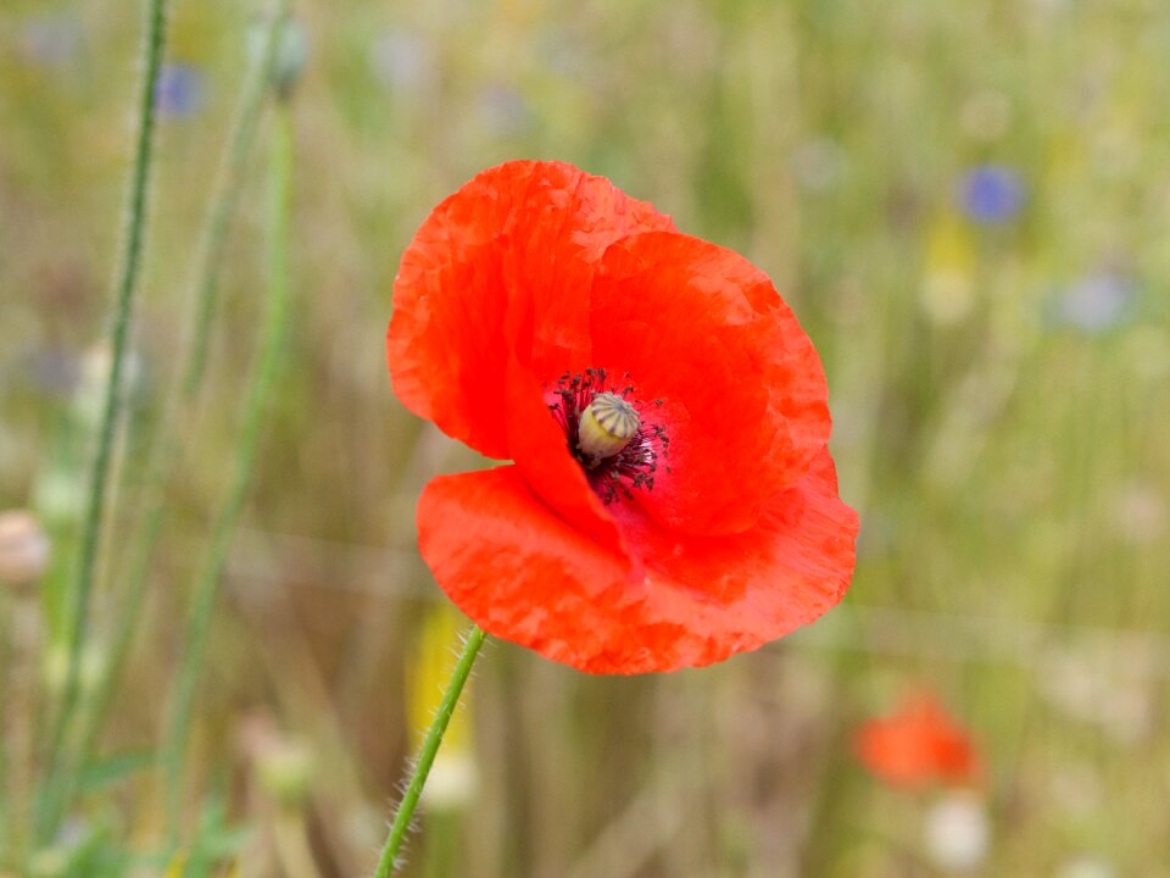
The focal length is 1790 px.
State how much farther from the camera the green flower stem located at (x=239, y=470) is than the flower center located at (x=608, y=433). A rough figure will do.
About 3 inches
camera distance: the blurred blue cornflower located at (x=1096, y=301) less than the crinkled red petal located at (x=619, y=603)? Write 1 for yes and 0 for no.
0
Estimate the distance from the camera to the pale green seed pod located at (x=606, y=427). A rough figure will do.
About 10 inches
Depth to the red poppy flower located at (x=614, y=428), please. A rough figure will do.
About 9 inches
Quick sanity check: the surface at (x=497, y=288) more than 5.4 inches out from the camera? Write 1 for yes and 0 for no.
1
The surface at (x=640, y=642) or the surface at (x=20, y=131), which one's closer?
The surface at (x=640, y=642)
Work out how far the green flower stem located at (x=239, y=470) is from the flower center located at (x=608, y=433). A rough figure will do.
About 4 inches
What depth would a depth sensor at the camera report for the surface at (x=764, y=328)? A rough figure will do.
About 10 inches
